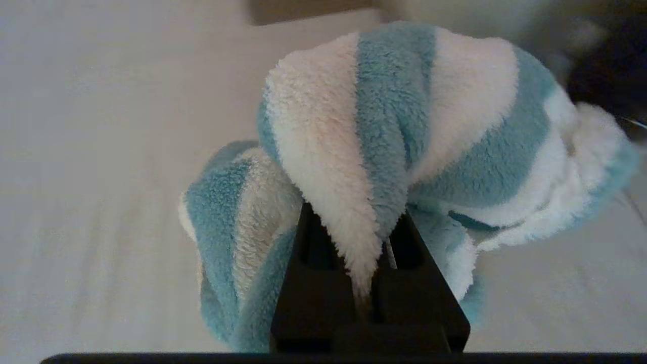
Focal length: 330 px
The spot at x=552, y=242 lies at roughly 24 centimeters from the camera.
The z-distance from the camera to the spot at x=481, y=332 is 22 centimeters.
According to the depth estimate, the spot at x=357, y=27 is 31 centimeters from the camera.
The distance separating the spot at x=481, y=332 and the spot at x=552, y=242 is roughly 9 centimeters.
